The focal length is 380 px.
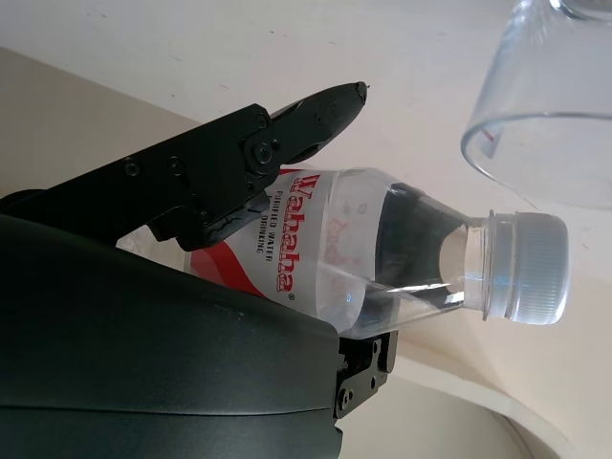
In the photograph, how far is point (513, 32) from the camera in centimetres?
18.9

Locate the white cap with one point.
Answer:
(528,267)

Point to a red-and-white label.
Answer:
(287, 257)
